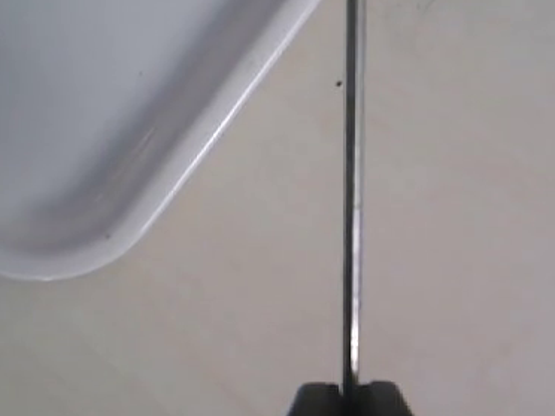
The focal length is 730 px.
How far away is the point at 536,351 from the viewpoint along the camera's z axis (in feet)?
0.613

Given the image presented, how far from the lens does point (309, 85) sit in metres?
0.189

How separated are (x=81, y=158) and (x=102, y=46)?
2.8cm

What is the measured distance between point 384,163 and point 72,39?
0.083 meters

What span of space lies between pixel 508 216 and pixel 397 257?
1.21 inches

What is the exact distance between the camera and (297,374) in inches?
7.42

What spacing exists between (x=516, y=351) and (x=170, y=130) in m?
0.105

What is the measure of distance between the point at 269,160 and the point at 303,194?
1.2cm

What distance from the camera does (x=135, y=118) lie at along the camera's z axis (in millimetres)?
188

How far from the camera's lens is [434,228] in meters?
0.188

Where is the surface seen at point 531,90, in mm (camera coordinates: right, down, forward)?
(66, -31, 187)

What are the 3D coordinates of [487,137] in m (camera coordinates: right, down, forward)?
(0.054, -0.018, 0.187)

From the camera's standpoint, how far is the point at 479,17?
0.615ft

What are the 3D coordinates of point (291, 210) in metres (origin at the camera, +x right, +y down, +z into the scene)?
(0.004, 0.001, 0.189)

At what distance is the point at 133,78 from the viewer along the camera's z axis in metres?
0.188

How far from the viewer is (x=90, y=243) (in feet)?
0.607

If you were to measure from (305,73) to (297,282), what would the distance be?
0.053 meters

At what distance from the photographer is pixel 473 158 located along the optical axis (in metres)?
0.188
